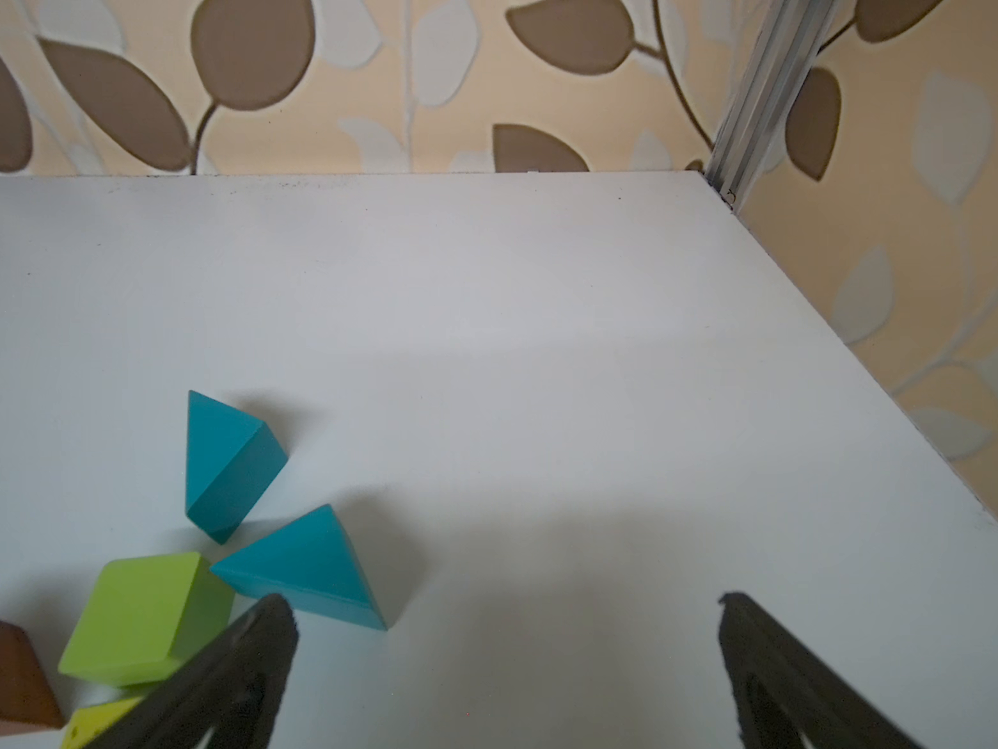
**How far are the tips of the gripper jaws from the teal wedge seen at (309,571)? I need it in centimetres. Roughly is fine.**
9 cm.

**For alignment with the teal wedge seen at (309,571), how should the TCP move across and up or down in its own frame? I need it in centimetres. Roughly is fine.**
7 cm left; 4 cm down.

